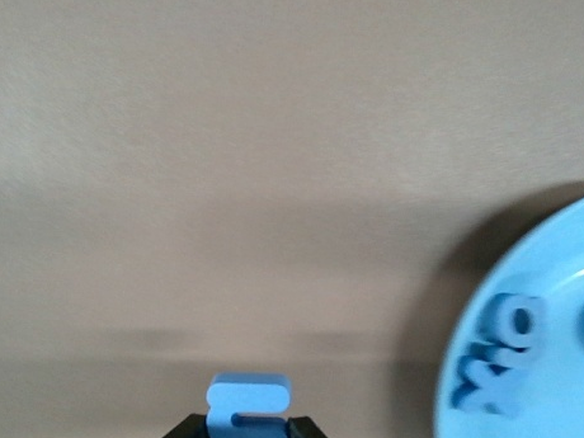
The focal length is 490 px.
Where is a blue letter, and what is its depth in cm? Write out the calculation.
Location: (246, 434)
Endpoints: (207, 431), (286, 434)
Size in the image = sqrt((286 - 207)^2 + (434 - 431)^2) = 79 px
True size ≈ 2.3 cm
Distance = focal length * true size / size in the image = 490 * 2.3 / 79 = 14.3 cm
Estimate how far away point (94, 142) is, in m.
0.197
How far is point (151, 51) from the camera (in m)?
0.194
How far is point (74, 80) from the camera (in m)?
0.193
